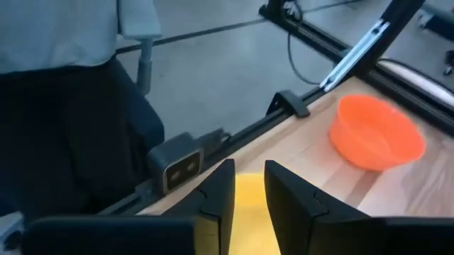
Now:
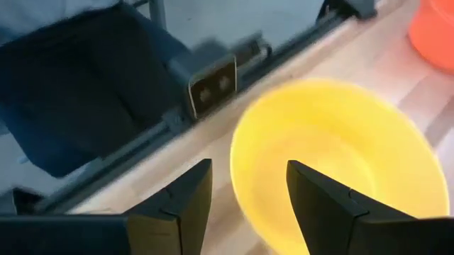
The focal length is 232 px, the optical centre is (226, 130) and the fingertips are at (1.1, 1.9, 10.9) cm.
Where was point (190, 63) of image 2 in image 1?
[167, 151]
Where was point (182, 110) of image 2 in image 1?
[154, 186]
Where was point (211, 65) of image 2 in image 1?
[182, 155]
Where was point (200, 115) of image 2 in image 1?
[169, 191]
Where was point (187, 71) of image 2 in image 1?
[164, 158]
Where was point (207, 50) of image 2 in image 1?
[180, 141]
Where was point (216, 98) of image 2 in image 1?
[183, 178]
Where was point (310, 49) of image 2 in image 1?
[260, 138]
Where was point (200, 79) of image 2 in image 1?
[173, 163]
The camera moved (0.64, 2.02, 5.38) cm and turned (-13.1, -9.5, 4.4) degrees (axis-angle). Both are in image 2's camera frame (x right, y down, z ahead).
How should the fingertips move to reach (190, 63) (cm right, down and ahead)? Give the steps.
In image 1: (167, 151)
Lens distortion: small
With the camera's turn undone = (167, 151) rotated by (13.1, 9.5, -4.4) degrees = (206, 101)
Disparity in y = 101 - 63 = 38 px
Pixels from centre = 101 - 130 = -29 px
Depth = (focal length * move down - pixels from centre * move ahead) / disparity = (232 * 2.02 - (-29) * 5.38) / 38 = (468.64 - (-156.02)) / 38 = 624.66 / 38 = 16.4 cm
Right of the camera = (x - centre x) * depth / focal length = (190 - 226) * 16.4 / 232 = -2.5 cm
Down from the camera = (y - centre y) * depth / focal length = (63 - 130) * 16.4 / 232 = -4.7 cm
From the fingertips = (right, down, depth) - fingertips = (-2.5, -4.7, 16.4) - (1.1, 1.9, 10.9) = (-3.6, -6.6, 5.5) cm
Is that point where the fingertips would close? no
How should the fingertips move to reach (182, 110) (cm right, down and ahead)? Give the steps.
In image 1: (154, 186)
Lens distortion: small
With the camera's turn undone = (154, 186) rotated by (13.1, 9.5, -4.4) degrees = (198, 134)
Disparity in y = 134 - 110 = 24 px
Pixels from centre = 134 - 130 = 4 px
Depth = (focal length * move down - pixels from centre * move ahead) / disparity = (232 * 2.02 - 4 * 5.38) / 24 = (468.64 - 21.52) / 24 = 447.12 / 24 = 18.6 cm
Right of the camera = (x - centre x) * depth / focal length = (182 - 226) * 18.6 / 232 = -3.5 cm
Down from the camera = (y - centre y) * depth / focal length = (110 - 130) * 18.6 / 232 = -1.6 cm
From the fingertips = (right, down, depth) - fingertips = (-3.5, -1.6, 18.6) - (1.1, 1.9, 10.9) = (-4.6, -3.5, 7.7) cm
Is that point where the fingertips would close? no
